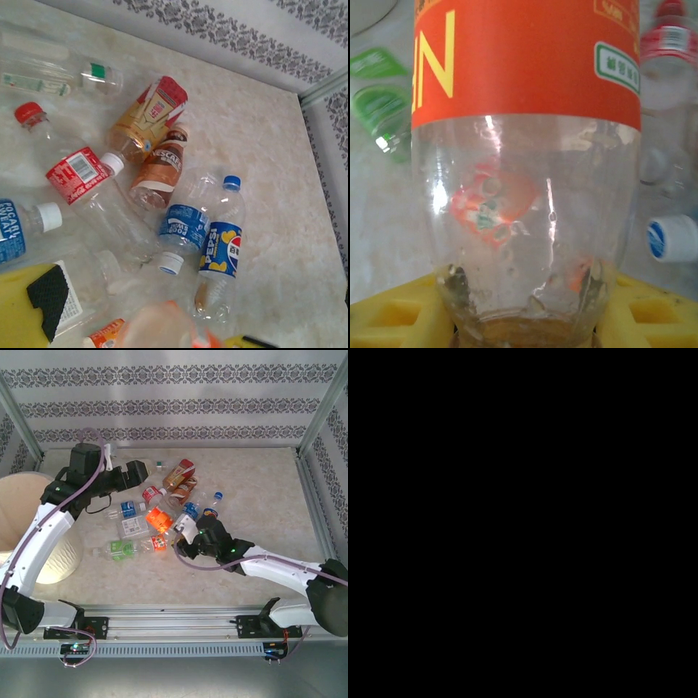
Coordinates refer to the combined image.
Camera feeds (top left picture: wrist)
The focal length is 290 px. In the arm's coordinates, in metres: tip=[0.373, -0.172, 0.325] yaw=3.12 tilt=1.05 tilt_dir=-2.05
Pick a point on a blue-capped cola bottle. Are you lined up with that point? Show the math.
Blue-capped cola bottle: at (221, 251)
Where the gripper would land if lowered straight down: (36, 298)
Error right in the image: about 0.220 m
Error up in the image: about 0.069 m
Image right, in the arm's axes = (cos(yaw), sin(yaw)) = (cos(3.12), sin(3.12)) = (-1.000, 0.022)
Image up, in the arm's axes = (-sin(yaw), cos(yaw)) = (-0.022, -1.000)
Move = error right * image right + error up * image up = 0.220 * (-1.000, 0.022) + 0.069 * (-0.022, -1.000) = (-0.222, -0.064) m
Goal = tip + move = (0.373, -0.172) + (-0.222, -0.064) = (0.151, -0.236) m
Distance to move = sqrt((-0.222)^2 + (-0.064)^2) = 0.231 m
Lined up (within 0.02 m)? 0.231 >= 0.02, so no
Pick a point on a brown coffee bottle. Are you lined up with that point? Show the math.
Brown coffee bottle: at (161, 171)
Where the gripper would land if lowered straight down: (36, 298)
Error right in the image: about 0.108 m
Error up in the image: about 0.164 m
Image right, in the arm's axes = (cos(yaw), sin(yaw)) = (cos(3.12), sin(3.12)) = (-1.000, 0.022)
Image up, in the arm's axes = (-sin(yaw), cos(yaw)) = (-0.022, -1.000)
Move = error right * image right + error up * image up = 0.108 * (-1.000, 0.022) + 0.164 * (-0.022, -1.000) = (-0.112, -0.162) m
Goal = tip + move = (0.373, -0.172) + (-0.112, -0.162) = (0.261, -0.334) m
Distance to move = sqrt((-0.112)^2 + (-0.162)^2) = 0.197 m
Lined up (within 0.02 m)? 0.197 >= 0.02, so no
